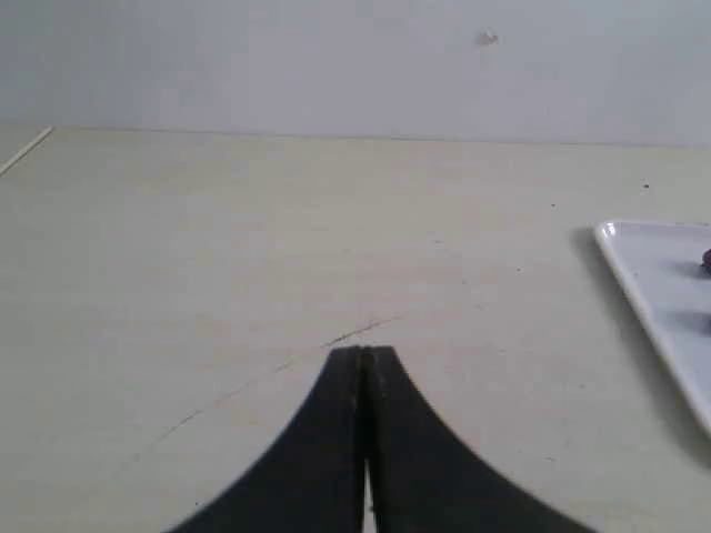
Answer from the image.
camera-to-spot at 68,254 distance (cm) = 46
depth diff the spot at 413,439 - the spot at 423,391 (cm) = -27
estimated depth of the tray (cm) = 43
